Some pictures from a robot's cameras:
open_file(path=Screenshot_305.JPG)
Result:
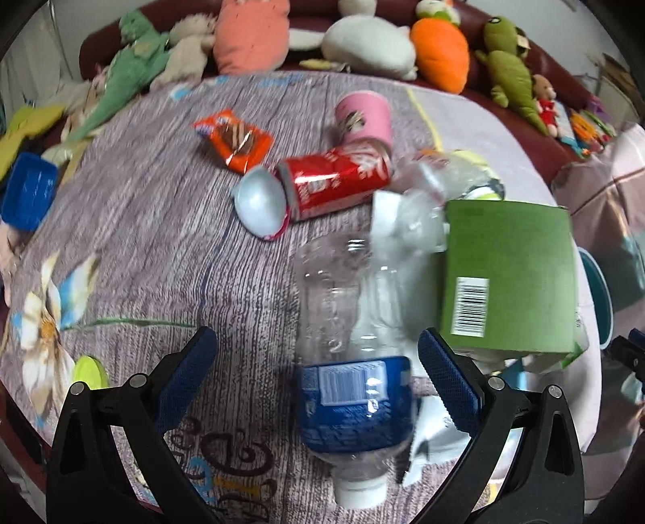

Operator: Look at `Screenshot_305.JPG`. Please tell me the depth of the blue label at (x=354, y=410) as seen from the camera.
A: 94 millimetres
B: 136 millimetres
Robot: A
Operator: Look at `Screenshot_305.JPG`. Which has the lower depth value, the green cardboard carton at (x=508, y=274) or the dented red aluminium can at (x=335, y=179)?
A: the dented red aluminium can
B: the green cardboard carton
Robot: B
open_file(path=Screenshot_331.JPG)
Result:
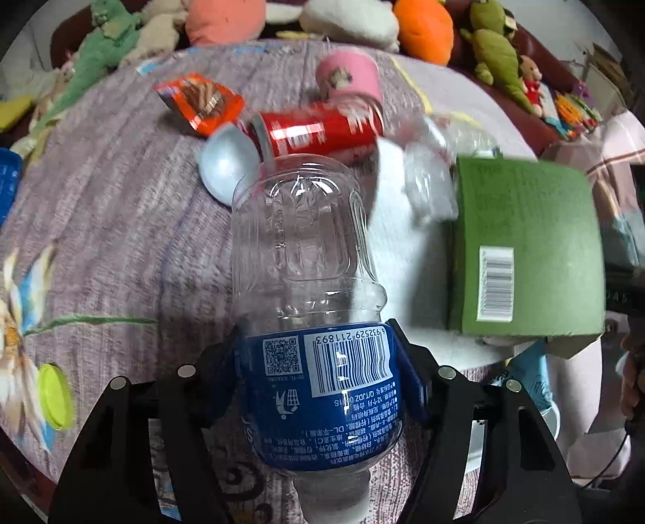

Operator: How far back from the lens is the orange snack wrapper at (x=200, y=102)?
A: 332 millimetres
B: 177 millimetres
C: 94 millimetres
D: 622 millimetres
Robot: B
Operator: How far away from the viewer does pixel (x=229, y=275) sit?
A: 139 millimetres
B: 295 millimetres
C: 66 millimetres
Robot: A
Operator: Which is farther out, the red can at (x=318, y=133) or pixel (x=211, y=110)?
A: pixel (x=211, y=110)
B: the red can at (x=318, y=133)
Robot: A
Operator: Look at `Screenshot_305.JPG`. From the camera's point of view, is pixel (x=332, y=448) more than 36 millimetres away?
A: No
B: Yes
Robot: B
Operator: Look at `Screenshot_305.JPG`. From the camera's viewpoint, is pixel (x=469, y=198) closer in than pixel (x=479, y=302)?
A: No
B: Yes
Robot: A
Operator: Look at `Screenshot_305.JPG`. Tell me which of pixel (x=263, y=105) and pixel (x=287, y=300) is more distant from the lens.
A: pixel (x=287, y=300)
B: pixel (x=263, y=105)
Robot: B
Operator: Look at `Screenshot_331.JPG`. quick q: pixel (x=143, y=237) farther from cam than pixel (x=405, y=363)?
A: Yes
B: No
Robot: A
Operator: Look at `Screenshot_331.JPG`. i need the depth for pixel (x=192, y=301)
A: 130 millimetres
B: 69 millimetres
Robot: A
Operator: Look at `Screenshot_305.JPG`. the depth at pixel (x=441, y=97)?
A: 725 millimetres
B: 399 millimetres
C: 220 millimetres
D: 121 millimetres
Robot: B
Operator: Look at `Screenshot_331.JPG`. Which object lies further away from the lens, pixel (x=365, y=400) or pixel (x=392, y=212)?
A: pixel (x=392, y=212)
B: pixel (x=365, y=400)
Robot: A
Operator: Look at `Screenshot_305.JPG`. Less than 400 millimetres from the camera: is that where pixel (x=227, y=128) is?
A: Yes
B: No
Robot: A
